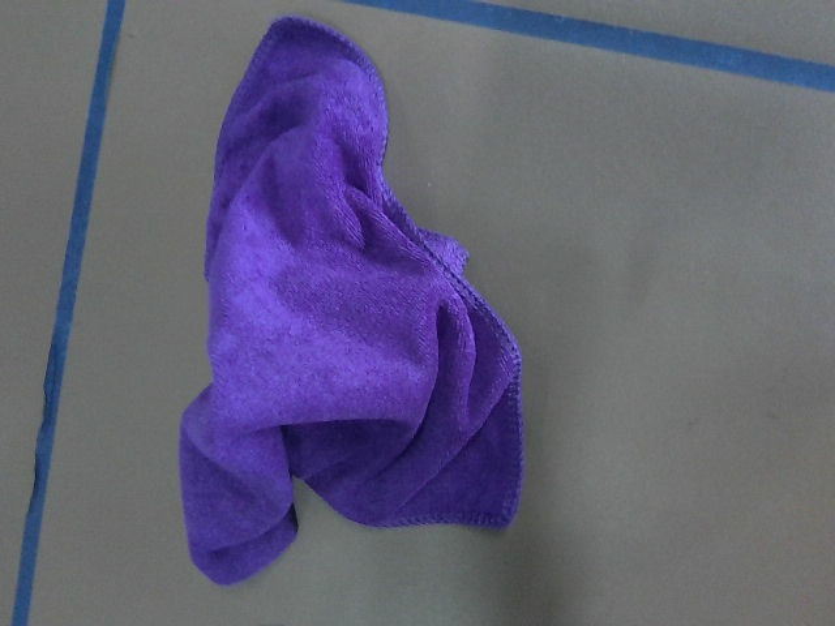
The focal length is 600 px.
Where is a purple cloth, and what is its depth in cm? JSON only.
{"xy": [367, 371], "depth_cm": 22.5}
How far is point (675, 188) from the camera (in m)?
0.253
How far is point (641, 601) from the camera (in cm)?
27.2
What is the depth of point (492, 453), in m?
0.273
